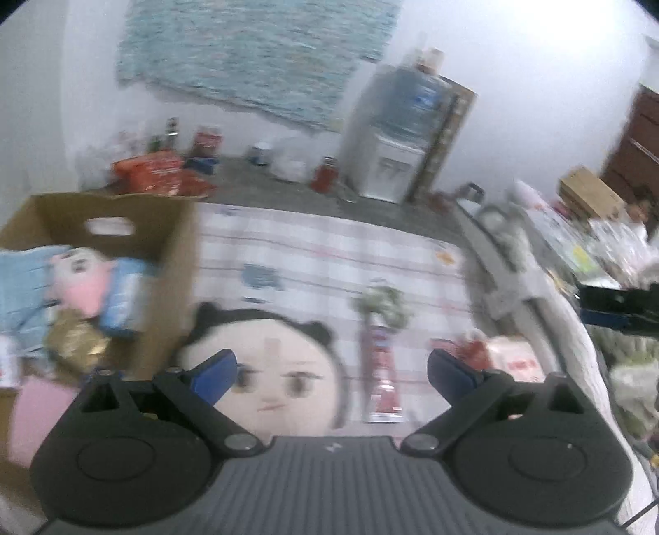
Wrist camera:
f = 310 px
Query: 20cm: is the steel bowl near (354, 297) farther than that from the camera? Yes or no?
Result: Steel bowl not visible
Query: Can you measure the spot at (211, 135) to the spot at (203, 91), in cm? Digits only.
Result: 26
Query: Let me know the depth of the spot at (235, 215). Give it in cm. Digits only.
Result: 54
